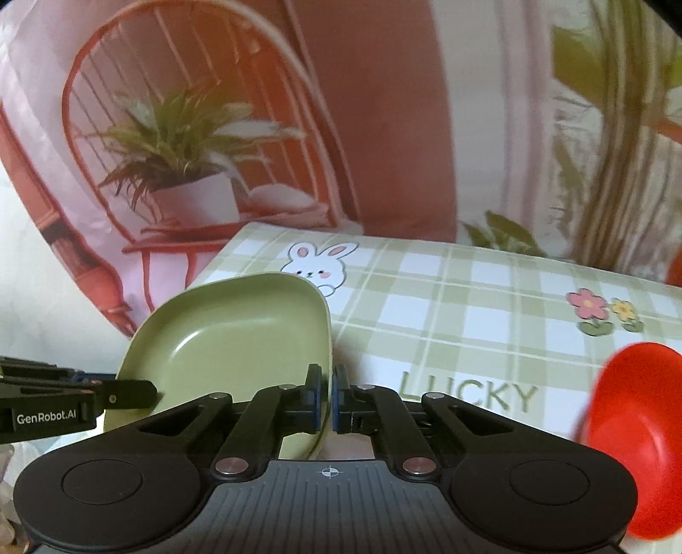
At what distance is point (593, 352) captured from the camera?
17.7 cm

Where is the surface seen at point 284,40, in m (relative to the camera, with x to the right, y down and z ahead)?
(-0.035, -0.222, 0.208)

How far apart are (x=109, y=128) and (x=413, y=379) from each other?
0.469 meters

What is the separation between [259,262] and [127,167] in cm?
26.7

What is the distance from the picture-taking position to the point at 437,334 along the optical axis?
0.750 ft

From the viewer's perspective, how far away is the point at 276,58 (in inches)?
8.87

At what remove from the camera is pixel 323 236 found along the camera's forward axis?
14.42 inches

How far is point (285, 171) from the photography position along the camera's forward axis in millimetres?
344

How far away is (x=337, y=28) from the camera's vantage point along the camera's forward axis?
7.52 inches

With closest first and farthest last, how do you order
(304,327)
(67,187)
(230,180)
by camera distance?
(304,327) < (230,180) < (67,187)

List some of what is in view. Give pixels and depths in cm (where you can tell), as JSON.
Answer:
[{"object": "tablecloth", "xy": [469, 307], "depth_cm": 24.0}, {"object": "red bowl", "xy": [635, 434]}]

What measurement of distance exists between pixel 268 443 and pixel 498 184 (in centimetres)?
30.6

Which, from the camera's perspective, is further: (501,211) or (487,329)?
(501,211)

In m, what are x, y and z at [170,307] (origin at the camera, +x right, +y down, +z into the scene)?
(-0.106, 0.007, 0.201)

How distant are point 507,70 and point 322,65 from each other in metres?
0.156

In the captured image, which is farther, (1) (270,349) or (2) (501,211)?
(2) (501,211)

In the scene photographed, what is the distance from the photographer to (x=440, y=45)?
0.593ft

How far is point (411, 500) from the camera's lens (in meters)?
0.046
